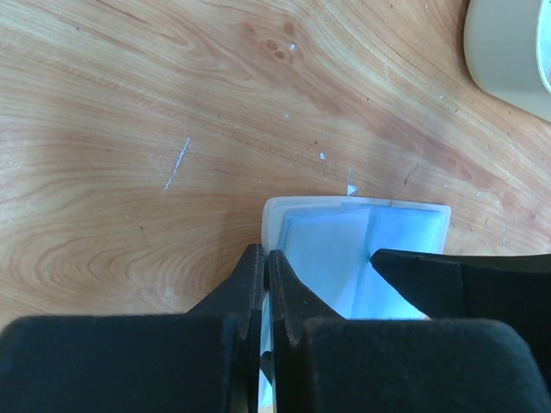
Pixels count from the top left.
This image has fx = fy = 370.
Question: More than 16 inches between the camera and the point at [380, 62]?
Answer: no

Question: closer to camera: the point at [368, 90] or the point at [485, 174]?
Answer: point at [368, 90]

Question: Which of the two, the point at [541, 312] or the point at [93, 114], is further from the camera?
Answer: point at [541, 312]

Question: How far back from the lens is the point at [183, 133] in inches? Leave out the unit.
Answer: 5.6

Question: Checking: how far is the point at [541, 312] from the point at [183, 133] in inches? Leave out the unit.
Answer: 6.4

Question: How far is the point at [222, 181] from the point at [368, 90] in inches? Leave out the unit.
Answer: 3.5

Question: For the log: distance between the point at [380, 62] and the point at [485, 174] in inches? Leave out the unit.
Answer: 5.1

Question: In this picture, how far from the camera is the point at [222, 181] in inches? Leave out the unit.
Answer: 6.2

